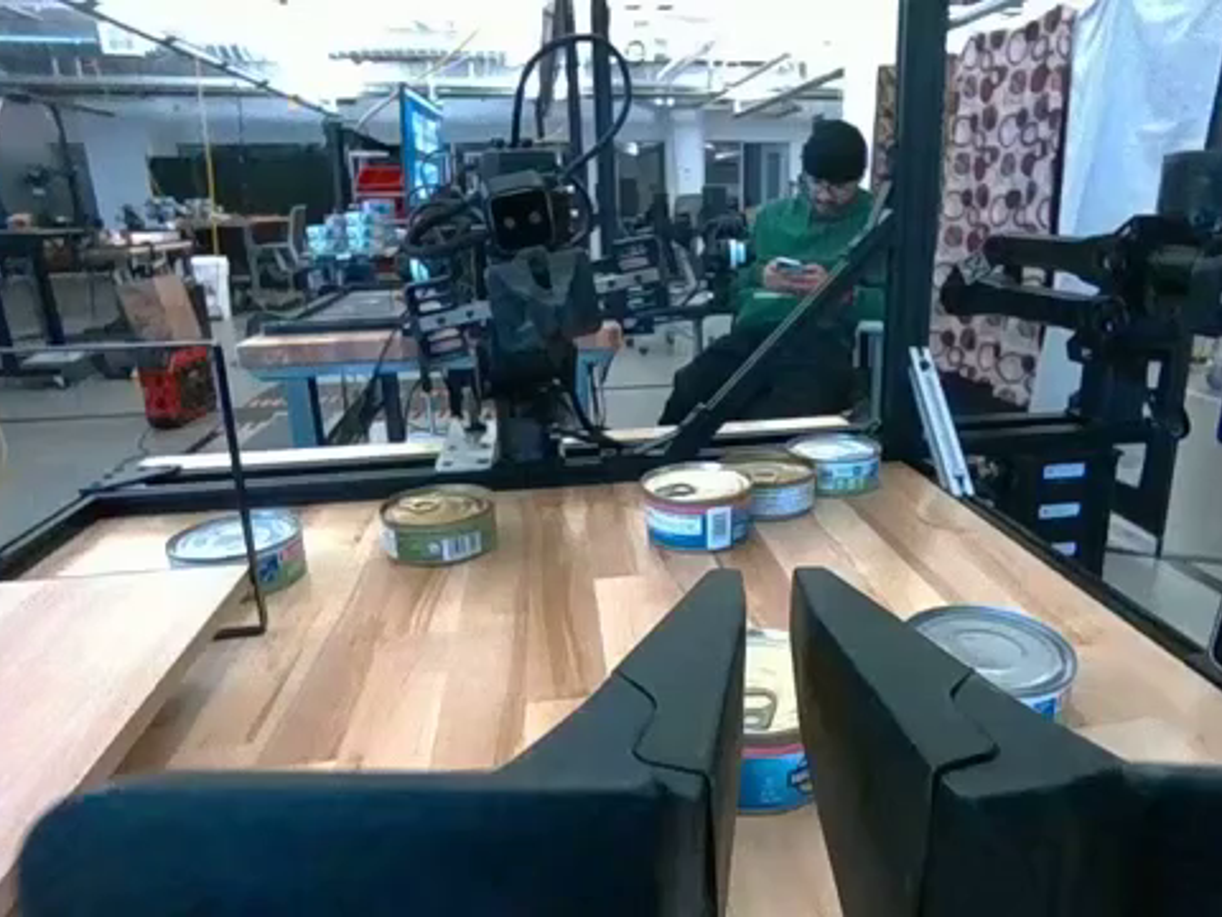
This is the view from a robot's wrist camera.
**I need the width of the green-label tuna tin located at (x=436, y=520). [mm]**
78 mm

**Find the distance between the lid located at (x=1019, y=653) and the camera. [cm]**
39.9 cm

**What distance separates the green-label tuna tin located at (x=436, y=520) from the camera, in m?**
0.591 m

